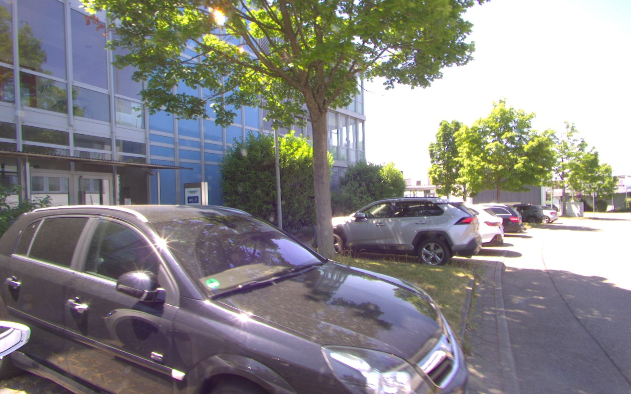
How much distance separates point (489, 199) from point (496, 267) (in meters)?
42.3

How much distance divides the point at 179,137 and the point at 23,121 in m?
4.85

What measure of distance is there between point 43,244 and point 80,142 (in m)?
10.6

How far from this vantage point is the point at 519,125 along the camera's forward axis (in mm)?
21149

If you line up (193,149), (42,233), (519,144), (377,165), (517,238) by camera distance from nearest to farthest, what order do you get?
(42,233) < (193,149) < (517,238) < (377,165) < (519,144)

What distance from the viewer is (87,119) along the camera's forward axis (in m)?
9.91

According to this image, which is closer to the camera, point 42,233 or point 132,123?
point 42,233

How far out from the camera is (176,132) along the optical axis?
41.5ft

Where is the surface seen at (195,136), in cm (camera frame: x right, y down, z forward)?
(-500, -267, 1343)

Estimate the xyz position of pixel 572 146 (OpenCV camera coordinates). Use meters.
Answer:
(25.63, -5.39, 32.24)

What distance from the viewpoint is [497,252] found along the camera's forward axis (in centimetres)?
1028

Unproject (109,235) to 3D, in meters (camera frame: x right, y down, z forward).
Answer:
(-1.59, 0.24, 2.49)

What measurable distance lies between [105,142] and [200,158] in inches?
132

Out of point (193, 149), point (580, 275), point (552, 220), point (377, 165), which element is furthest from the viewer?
point (552, 220)

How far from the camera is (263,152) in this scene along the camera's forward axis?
11.7 meters

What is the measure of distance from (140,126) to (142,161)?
1192mm

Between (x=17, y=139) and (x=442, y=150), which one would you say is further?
(x=442, y=150)

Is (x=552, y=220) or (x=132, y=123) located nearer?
(x=132, y=123)

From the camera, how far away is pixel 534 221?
24157 mm

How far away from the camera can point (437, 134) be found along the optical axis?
28.3m

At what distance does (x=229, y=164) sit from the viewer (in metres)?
12.4

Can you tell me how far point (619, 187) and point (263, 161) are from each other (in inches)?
2437

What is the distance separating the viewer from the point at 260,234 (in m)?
2.73
